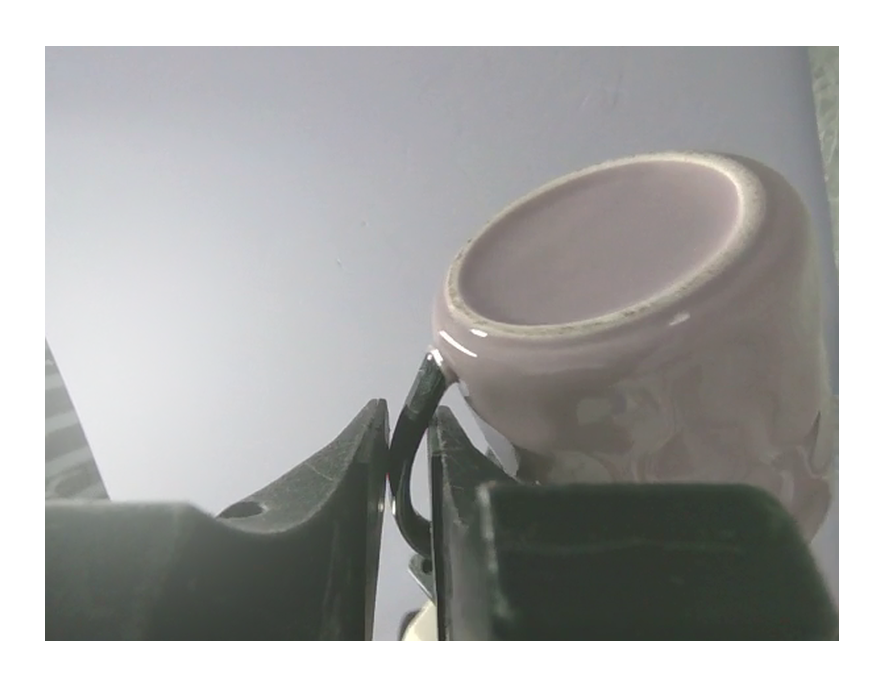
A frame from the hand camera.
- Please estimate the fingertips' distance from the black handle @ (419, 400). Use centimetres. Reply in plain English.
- My estimate: 1.5 cm.
